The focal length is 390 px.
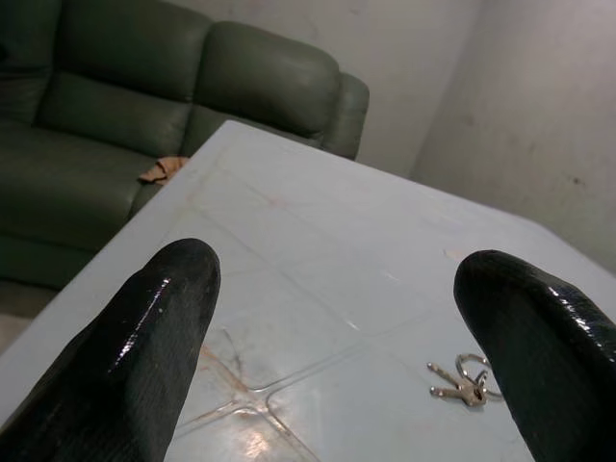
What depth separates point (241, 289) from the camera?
300mm

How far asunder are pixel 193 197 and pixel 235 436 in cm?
28.2

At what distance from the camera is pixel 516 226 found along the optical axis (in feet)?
2.582

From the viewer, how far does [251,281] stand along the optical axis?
31.4 cm

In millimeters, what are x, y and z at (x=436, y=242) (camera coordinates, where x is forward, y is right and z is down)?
(545, 175, 17)

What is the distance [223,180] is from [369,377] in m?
0.322

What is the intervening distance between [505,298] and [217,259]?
0.068 meters

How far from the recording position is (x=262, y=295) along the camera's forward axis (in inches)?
11.82

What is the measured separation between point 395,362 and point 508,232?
55.2 centimetres

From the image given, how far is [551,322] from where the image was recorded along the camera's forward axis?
0.068 metres

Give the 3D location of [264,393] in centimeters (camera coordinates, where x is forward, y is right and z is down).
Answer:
(21.9, -2.7, 9.3)

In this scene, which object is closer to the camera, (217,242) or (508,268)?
(508,268)

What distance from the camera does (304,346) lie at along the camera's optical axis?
0.266 metres

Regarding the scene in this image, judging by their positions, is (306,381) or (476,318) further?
(306,381)

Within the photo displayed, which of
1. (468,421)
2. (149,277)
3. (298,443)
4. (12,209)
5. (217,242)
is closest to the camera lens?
(149,277)

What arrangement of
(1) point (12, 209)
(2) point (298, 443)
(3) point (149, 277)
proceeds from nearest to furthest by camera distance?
(3) point (149, 277)
(2) point (298, 443)
(1) point (12, 209)

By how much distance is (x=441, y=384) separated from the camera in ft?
0.899

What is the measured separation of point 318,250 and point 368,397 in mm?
183

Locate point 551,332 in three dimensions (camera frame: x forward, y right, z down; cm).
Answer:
(6.8, 4.2, 1.8)

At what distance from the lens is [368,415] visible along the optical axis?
0.229 metres

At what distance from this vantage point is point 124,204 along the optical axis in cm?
95.0

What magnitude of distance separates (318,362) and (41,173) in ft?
3.170

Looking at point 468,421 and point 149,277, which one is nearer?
point 149,277
